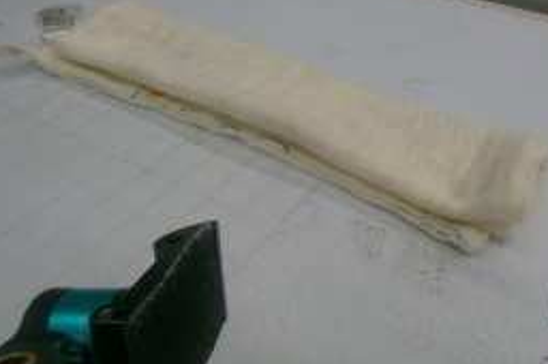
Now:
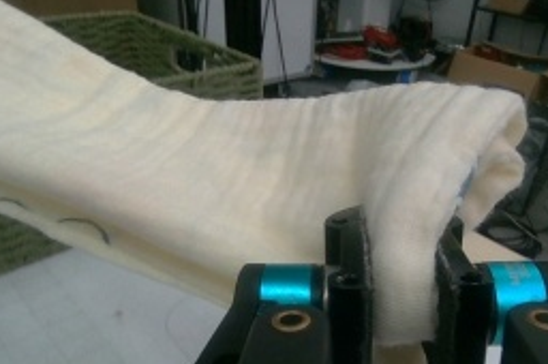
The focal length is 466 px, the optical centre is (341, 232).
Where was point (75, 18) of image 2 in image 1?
out of view
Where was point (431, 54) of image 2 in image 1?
out of view
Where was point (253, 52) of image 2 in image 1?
out of view
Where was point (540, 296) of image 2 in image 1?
on the gripper
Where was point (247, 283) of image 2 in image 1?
on the gripper
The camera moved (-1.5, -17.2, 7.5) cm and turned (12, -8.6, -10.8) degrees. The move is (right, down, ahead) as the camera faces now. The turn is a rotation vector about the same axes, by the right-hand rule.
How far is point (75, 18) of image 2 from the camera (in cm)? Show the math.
Same point in image 1: out of view, so can't triangulate
Estimated depth: about 52.6 cm
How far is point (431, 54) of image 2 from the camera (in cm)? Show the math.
Same point in image 1: out of view, so can't triangulate
Estimated depth: about 305.1 cm
